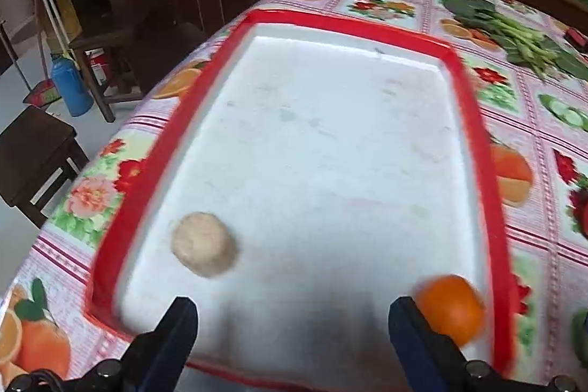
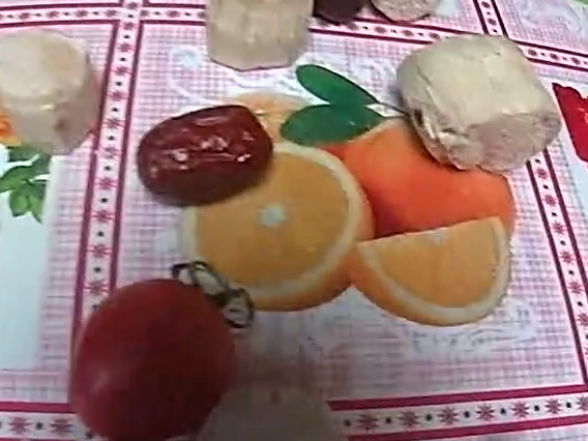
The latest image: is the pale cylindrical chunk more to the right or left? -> right
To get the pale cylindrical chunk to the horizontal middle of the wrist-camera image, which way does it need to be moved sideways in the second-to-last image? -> right
